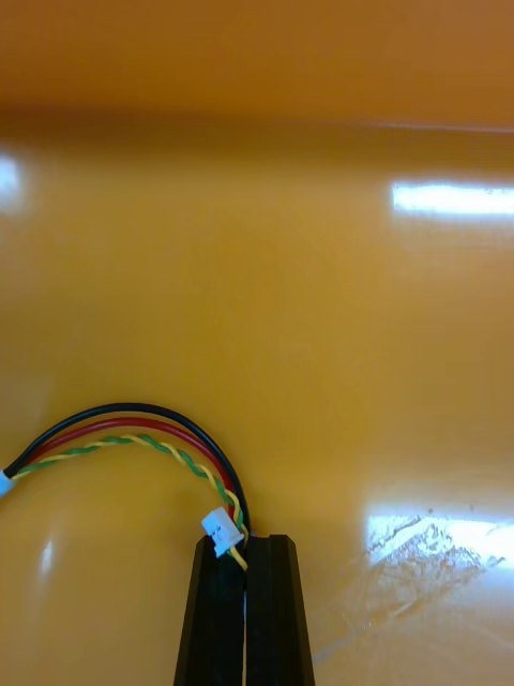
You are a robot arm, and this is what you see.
Farther one, the spot at pixel [436, 551] or the spot at pixel [275, 576]?

spot at pixel [436, 551]

The spot at pixel [452, 610] to the spot at pixel [275, 576], how far? Give it in cm.

6.3

Range to the spot at pixel [486, 659]? Give it in cm.

12.0

how far between the spot at pixel [103, 369] and the spot at pixel [486, 659]
Give it in cm.

13.5

